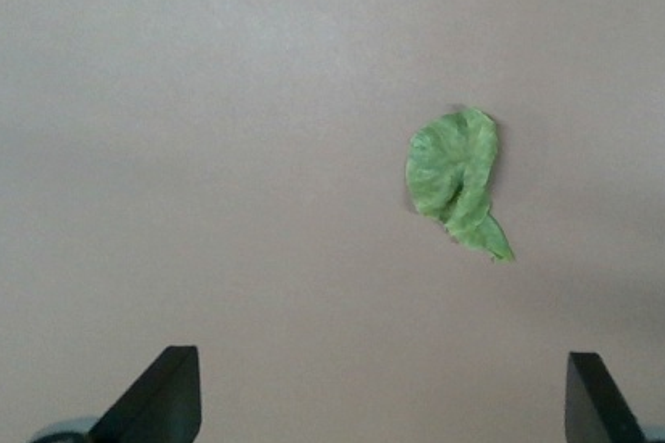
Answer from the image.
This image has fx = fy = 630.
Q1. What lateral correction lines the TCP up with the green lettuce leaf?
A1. right 0.036 m

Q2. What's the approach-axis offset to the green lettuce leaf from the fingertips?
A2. approx. 0.399 m

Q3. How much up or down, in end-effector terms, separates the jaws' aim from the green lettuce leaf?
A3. up 0.023 m

